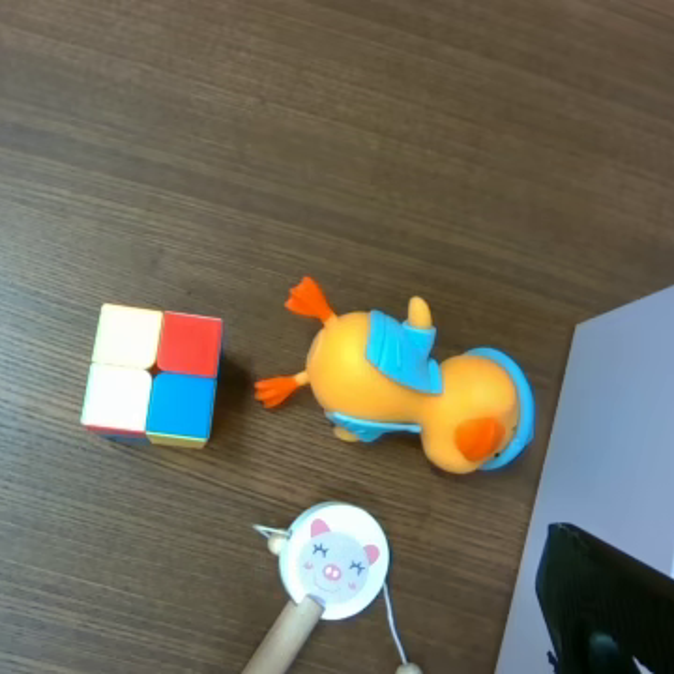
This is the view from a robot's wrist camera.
How far left or right of the fingertips is the cube at (182, 392)? A rough figure will do.
Left by 1 inch.
